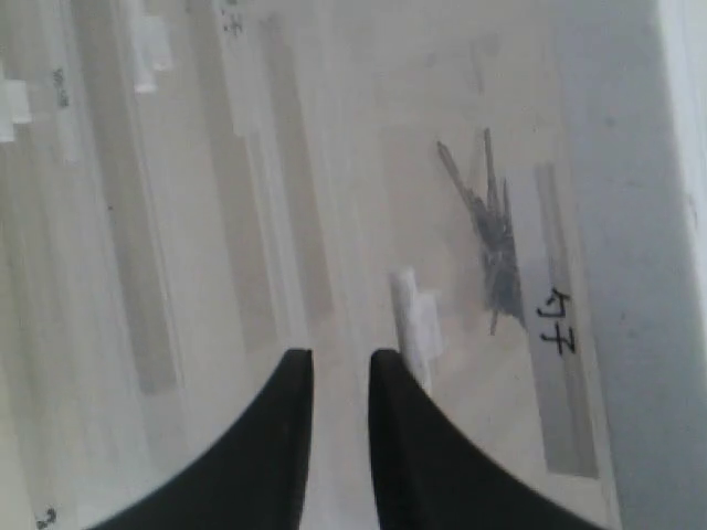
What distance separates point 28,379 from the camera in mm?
231

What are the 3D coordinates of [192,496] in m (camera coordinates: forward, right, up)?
(0.065, -0.019, -0.030)

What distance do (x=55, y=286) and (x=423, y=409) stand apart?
214mm

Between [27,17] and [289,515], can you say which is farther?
[27,17]

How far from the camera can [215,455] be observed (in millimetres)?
75

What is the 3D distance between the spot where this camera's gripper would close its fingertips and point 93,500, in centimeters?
18.8

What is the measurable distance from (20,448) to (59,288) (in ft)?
0.223

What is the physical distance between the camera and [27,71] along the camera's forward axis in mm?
240

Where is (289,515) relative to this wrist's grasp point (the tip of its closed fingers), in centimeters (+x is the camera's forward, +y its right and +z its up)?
(-5.3, -0.7, -0.1)

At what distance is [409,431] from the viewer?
0.083 metres

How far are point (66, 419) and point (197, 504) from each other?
0.213 m

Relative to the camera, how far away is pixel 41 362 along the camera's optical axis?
0.773ft

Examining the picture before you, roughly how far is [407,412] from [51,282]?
21.3cm

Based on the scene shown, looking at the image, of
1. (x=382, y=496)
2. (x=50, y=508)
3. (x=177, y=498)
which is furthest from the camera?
(x=50, y=508)

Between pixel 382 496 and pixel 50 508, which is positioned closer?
pixel 382 496

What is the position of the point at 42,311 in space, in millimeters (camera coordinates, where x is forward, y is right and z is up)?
(241, -135, -31)

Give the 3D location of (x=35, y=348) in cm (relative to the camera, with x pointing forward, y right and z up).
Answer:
(23.5, -13.5, -4.6)

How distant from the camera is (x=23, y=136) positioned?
0.241 meters

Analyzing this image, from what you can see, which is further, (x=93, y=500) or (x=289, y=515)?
(x=93, y=500)

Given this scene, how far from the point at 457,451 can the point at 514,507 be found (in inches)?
0.59

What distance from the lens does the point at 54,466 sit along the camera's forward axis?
235 mm

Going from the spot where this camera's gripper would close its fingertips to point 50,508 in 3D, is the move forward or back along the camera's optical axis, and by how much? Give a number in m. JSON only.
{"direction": "forward", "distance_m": 0.111}

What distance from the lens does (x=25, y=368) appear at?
9.08 inches

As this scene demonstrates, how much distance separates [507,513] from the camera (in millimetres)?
62

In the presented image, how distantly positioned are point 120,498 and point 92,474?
0.66 inches

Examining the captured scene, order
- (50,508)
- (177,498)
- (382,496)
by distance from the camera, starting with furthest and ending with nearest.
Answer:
(50,508)
(382,496)
(177,498)

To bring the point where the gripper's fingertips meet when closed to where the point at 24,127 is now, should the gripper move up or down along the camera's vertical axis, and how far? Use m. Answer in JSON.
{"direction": "up", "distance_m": 0.082}
